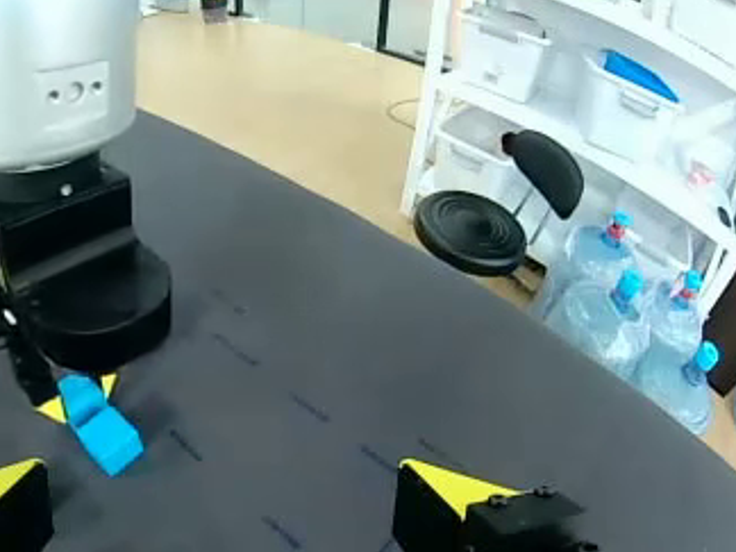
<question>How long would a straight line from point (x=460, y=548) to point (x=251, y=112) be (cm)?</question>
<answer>247.4</answer>
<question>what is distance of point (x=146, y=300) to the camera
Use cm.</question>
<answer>18.5</answer>
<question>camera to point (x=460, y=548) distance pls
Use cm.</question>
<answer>8.1</answer>
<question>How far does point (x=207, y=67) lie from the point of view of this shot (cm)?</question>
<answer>274.9</answer>
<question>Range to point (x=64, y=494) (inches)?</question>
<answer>9.6</answer>
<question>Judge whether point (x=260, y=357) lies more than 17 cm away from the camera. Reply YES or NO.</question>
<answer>YES</answer>
